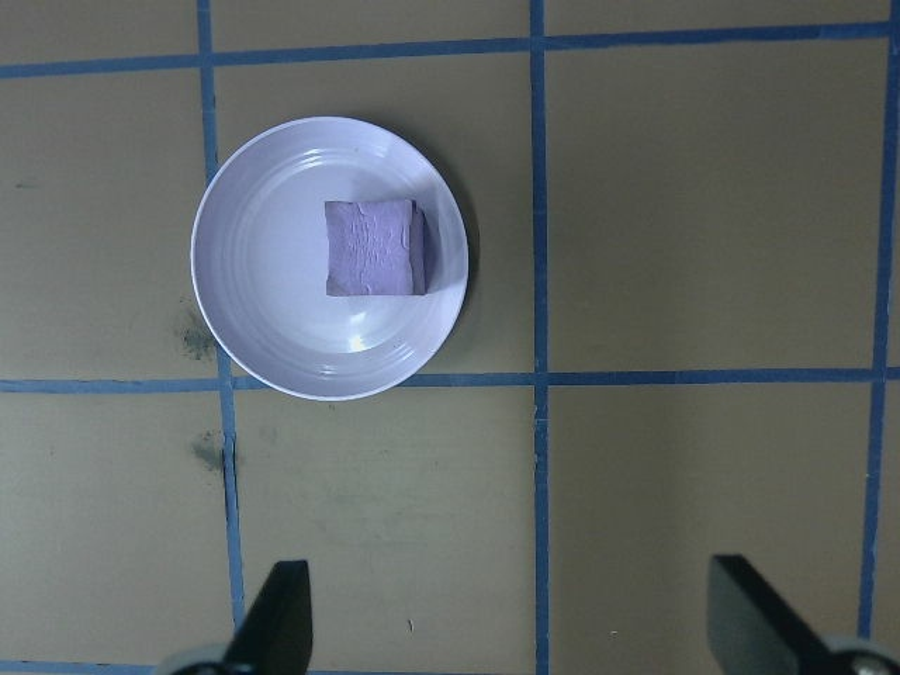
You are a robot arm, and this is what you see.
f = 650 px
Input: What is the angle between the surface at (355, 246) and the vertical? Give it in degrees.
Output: 87
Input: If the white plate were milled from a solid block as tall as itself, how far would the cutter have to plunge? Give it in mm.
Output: 21
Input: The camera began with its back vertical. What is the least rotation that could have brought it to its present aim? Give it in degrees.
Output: 82
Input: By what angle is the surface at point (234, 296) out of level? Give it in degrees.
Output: 29
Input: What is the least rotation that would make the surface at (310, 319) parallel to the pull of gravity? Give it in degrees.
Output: 89
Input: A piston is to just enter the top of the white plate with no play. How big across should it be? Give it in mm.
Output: 187
